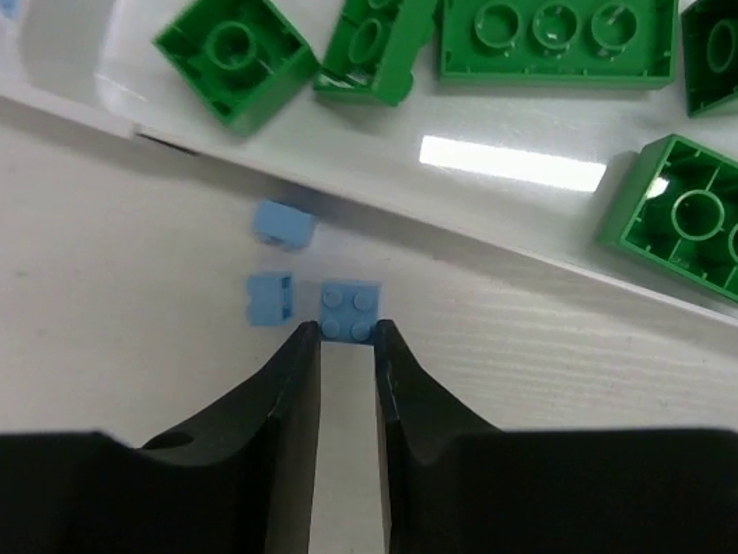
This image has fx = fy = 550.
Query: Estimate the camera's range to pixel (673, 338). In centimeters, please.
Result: 16.8 cm
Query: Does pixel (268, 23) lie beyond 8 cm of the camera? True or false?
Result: true
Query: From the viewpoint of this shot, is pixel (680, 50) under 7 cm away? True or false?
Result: false
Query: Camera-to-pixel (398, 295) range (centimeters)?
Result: 17.5 cm
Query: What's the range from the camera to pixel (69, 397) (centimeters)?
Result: 18.8 cm
